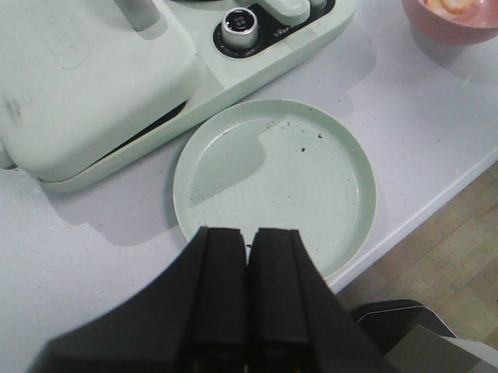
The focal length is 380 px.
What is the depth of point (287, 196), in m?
0.359
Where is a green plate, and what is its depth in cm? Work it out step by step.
Location: (270, 163)
Opposite edges: (182, 154), (374, 207)
Apparent size = sqrt((374 - 182)**2 + (207 - 154)**2) = 199 px
True size ~ 18.3 cm
Depth = focal length * true size / apparent size = 380 * 18.3 / 199 = 34.9 cm
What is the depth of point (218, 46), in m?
0.356
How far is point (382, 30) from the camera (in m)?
0.445
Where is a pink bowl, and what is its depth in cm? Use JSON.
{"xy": [457, 31], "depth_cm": 38.0}
